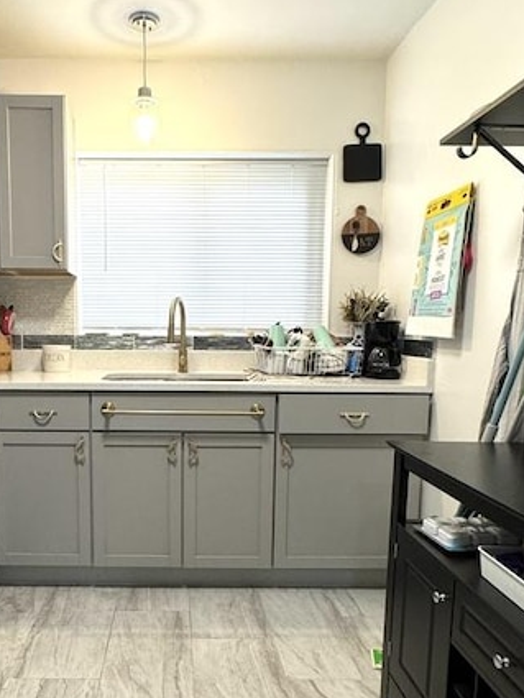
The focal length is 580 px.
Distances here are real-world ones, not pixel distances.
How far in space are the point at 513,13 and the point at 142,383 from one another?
6.03 feet

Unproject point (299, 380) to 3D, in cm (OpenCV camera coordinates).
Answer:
(16, 16, 276)

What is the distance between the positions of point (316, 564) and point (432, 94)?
6.80 ft

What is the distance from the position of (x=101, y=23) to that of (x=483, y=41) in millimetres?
1574

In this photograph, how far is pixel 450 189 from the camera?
246 centimetres

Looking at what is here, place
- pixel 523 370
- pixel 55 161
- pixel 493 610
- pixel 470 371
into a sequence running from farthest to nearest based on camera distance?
pixel 55 161, pixel 470 371, pixel 523 370, pixel 493 610

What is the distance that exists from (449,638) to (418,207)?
6.25ft

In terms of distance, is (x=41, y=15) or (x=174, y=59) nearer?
(x=41, y=15)

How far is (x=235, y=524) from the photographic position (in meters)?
2.55

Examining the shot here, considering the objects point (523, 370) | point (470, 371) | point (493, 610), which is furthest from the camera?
point (470, 371)

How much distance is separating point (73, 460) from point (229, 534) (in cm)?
77

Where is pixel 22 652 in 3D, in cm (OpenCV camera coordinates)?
(-88, 112, 193)

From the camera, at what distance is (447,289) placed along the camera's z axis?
7.75 ft

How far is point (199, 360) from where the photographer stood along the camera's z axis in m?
3.13

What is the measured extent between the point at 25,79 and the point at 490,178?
2281 millimetres

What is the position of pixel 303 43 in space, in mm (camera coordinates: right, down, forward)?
(165, -1446, 2949)

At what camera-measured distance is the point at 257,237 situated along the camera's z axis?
323 cm

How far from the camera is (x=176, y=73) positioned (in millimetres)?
3047

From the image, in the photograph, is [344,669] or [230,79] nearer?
[344,669]

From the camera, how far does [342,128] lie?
3190 millimetres

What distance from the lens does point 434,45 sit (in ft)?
8.62

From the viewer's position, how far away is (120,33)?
271 centimetres

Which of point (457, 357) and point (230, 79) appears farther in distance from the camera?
point (230, 79)
